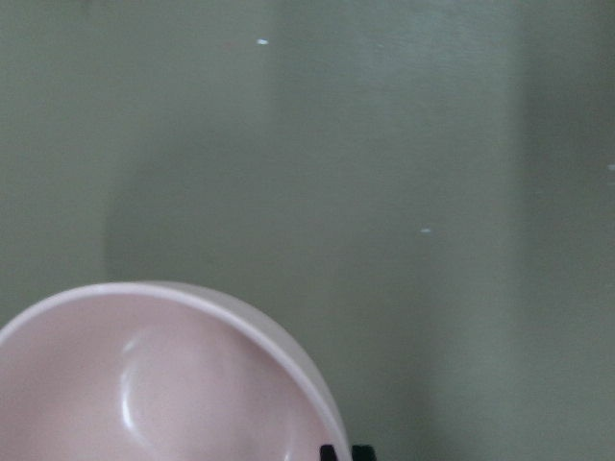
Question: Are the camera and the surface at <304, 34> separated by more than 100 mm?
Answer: yes

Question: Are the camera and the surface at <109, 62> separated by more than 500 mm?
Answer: no

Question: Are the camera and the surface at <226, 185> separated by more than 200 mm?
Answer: yes

